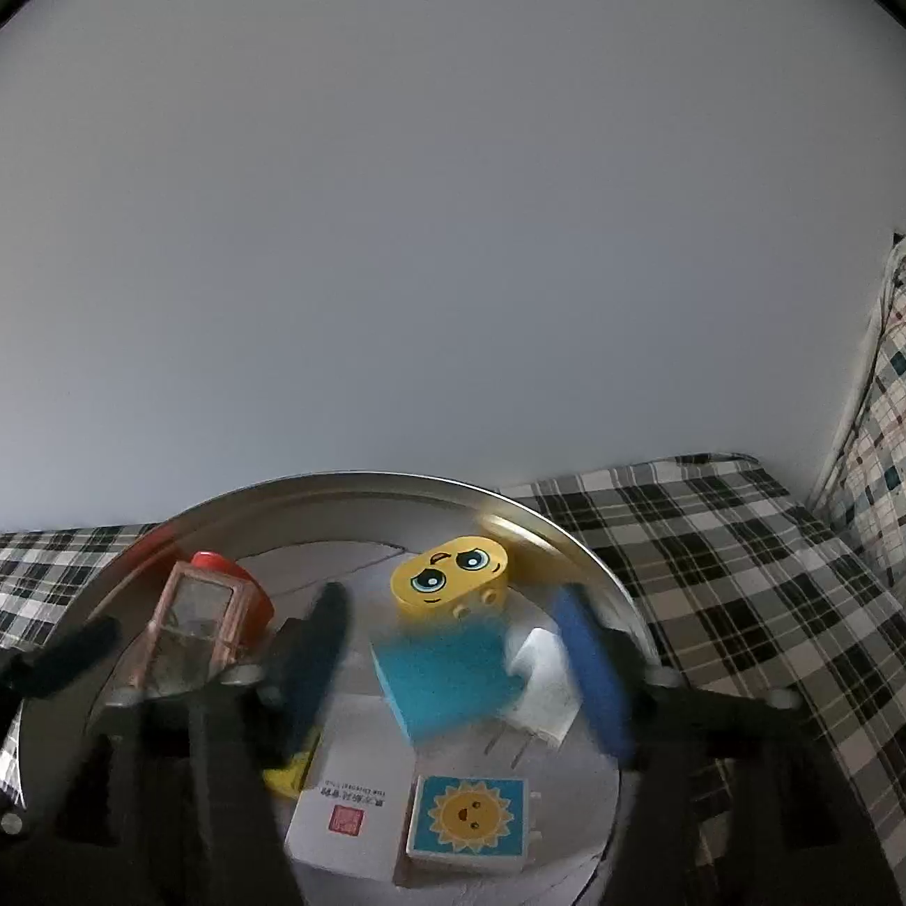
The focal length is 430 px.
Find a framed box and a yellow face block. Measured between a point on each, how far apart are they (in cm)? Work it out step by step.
Framed box: pixel (196, 635), depth ≈ 13.2 cm
Yellow face block: pixel (454, 572), depth ≈ 20.1 cm
Offset across the image ≈ 9.8 cm
Depth offset = 20.1 - 13.2 = 6.9 cm
Straight-line distance = √(offset across the image² + depth offset²) = √(9.8² + 6.9²) = 12.0 cm
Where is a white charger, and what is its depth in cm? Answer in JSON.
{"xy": [544, 697], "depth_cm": 14.8}
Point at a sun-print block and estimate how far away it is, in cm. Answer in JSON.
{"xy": [467, 823], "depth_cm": 9.7}
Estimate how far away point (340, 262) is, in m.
0.24
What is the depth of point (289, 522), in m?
0.24
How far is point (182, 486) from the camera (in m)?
0.31
